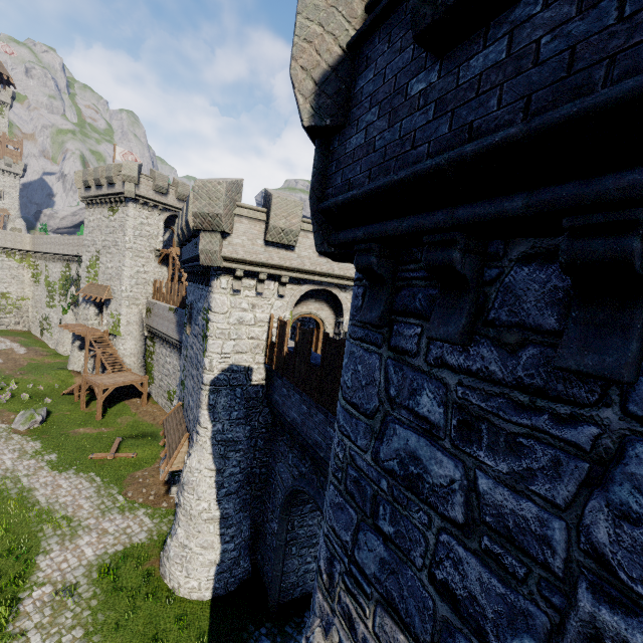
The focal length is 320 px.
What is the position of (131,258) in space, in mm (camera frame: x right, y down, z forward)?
(-19339, -6378, 32656)

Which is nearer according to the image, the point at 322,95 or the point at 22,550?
the point at 322,95

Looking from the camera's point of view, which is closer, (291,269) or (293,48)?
(293,48)

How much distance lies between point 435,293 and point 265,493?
607 inches

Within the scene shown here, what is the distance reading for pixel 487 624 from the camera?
2.30 m

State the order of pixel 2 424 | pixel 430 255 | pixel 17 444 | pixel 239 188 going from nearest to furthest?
pixel 430 255, pixel 239 188, pixel 17 444, pixel 2 424

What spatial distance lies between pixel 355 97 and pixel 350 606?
5.70 metres

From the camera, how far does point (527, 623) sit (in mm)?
2076

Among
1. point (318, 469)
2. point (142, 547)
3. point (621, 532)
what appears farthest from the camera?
point (142, 547)

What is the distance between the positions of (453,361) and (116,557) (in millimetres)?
19547

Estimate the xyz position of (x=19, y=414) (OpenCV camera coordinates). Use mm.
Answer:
(-24900, 7665, 26516)

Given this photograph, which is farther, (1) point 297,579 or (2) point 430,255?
(1) point 297,579

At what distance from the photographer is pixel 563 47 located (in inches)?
66.1

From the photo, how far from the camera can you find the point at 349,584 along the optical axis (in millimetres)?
3760

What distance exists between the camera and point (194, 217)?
1230 centimetres

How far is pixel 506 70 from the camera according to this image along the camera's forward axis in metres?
1.95

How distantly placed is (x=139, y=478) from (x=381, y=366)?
23.4 meters

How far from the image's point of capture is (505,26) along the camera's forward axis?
1.97 metres

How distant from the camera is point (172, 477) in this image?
1962 cm

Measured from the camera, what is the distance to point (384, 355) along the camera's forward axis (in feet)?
11.5

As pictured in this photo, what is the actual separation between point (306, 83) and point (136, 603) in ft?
60.8

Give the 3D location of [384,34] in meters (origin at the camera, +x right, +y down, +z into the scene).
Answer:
(0.60, -2.74, 3.07)

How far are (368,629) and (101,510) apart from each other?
20466 mm
